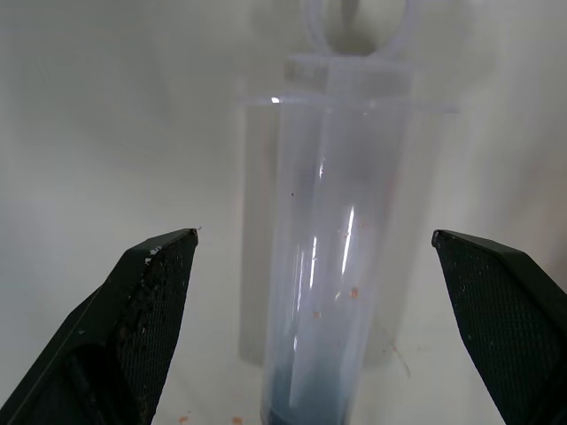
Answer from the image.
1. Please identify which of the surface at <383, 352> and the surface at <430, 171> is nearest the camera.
The surface at <430, 171>.
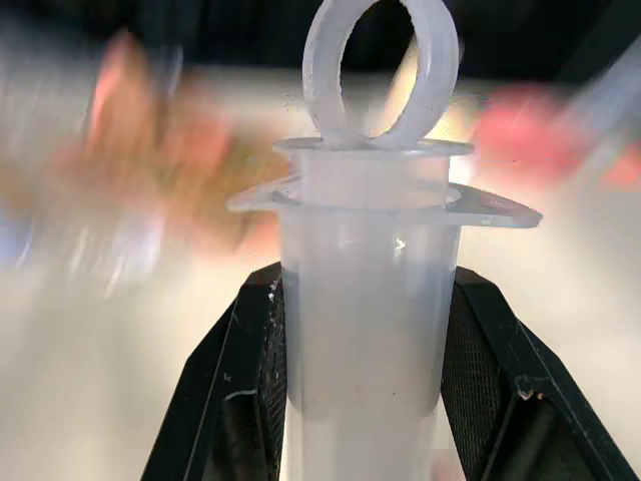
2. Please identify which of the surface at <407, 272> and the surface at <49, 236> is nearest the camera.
The surface at <407, 272>.
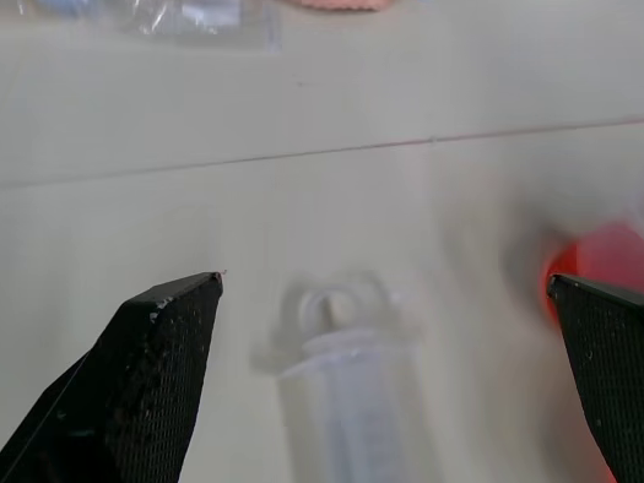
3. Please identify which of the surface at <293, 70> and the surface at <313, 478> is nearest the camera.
The surface at <313, 478>.
